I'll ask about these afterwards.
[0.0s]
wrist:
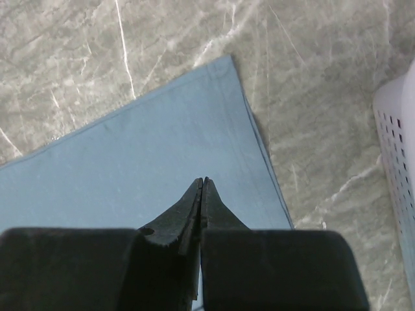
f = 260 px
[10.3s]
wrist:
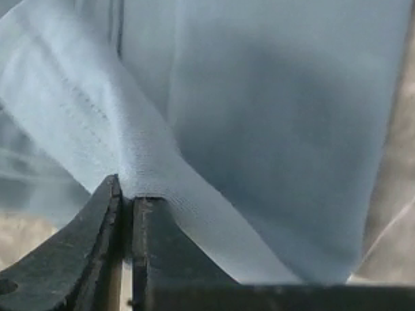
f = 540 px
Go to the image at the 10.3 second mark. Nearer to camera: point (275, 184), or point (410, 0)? Point (410, 0)
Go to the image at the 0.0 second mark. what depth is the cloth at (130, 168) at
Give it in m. 0.248 m
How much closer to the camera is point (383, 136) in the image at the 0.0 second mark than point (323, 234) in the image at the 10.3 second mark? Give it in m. 0.038 m
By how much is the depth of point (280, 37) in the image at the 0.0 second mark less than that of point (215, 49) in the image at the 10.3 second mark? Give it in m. 0.040 m
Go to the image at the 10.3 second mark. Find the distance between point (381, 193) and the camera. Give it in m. 0.235 m
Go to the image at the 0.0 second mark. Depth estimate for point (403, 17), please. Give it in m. 0.209 m
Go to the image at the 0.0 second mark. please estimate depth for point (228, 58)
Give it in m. 0.221 m
